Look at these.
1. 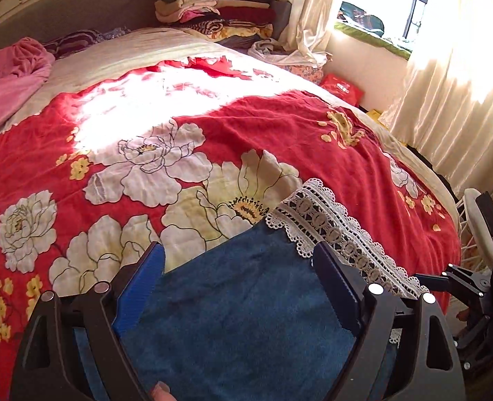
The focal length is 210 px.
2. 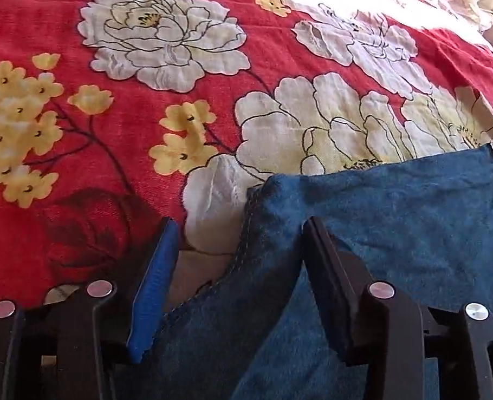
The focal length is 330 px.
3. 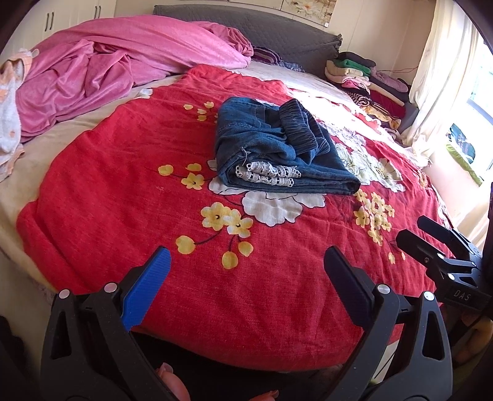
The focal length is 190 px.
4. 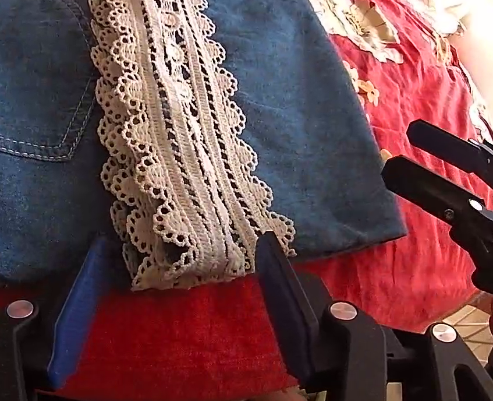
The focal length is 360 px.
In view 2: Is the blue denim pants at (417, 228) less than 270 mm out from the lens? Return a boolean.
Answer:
true
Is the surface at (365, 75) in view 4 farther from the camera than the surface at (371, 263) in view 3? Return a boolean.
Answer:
true
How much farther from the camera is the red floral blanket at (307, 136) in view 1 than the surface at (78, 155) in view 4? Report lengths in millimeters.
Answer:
157
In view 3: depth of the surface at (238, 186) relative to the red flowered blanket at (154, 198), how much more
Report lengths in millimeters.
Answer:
33
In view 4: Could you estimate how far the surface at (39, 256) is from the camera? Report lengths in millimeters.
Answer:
105
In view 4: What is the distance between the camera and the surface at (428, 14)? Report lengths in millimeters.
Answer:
1336
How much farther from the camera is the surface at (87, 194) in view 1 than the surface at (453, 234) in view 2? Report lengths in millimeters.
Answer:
27
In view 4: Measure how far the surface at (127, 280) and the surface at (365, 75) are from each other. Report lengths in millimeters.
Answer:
258
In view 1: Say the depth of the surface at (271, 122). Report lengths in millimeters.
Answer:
288
